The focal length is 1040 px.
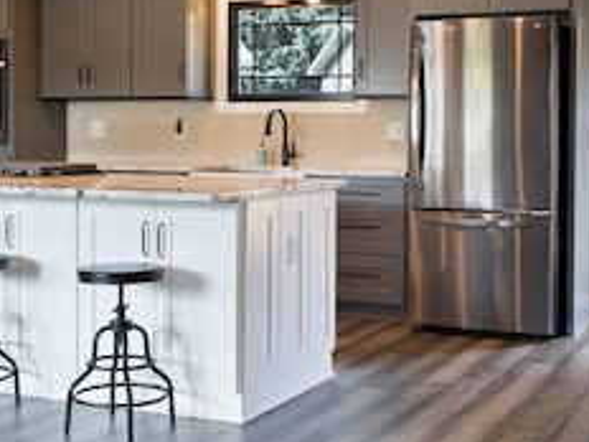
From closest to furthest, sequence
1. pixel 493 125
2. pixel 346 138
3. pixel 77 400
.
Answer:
1. pixel 77 400
2. pixel 493 125
3. pixel 346 138

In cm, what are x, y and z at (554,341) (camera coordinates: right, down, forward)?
(145, 67, 578)

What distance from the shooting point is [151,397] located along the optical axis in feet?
14.3

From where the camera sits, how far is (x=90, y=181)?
4.60 m

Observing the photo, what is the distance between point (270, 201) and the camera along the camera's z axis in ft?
14.3

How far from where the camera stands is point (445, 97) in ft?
19.4

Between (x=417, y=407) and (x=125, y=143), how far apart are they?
418cm

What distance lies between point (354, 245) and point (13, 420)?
9.08 ft

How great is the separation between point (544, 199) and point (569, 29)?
971 mm

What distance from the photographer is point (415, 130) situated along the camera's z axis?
6045 millimetres

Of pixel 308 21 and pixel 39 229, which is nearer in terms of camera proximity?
pixel 39 229

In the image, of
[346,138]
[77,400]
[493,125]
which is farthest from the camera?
[346,138]

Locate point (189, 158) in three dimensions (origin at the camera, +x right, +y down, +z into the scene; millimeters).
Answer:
(-756, -455, 7578)

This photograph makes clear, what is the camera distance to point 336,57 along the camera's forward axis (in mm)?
7057

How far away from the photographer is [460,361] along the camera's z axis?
531 cm

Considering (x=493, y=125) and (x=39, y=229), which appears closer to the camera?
(x=39, y=229)

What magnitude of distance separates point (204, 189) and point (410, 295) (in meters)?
2.30

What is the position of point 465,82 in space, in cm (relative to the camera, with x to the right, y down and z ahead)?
(97, -78, 584)

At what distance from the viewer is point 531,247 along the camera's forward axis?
19.0 feet

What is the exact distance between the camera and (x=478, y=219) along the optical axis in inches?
232

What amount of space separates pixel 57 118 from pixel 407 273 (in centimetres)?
330

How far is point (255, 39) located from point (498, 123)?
2.23 m
